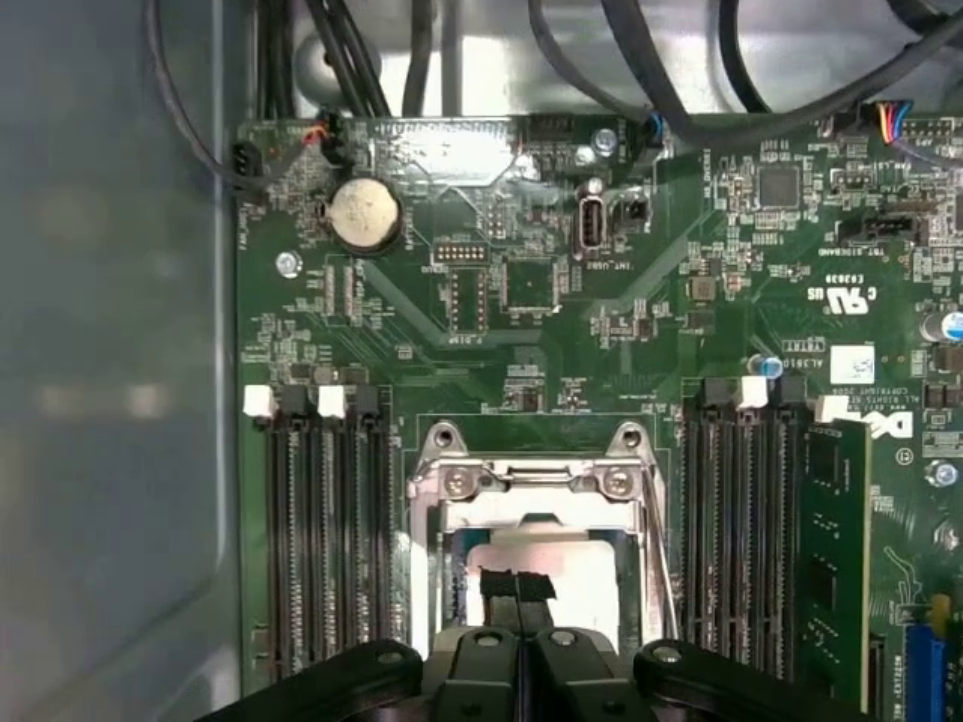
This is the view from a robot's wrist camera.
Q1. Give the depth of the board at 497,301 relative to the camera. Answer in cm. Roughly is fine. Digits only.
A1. 18

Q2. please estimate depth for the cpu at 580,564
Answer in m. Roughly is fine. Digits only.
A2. 0.17

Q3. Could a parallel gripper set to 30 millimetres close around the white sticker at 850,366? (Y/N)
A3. Y

